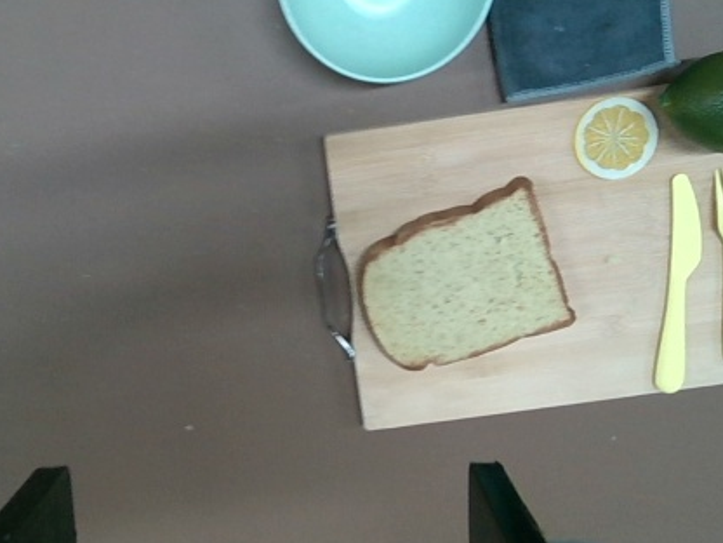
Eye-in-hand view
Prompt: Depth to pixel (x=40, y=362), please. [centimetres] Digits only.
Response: 51.6

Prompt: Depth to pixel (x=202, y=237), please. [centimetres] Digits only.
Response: 49.3

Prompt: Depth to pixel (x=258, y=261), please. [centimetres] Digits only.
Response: 50.3

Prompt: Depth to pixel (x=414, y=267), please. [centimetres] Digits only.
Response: 48.3

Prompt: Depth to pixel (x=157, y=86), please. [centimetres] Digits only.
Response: 45.5

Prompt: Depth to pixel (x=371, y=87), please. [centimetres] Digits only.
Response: 46.8

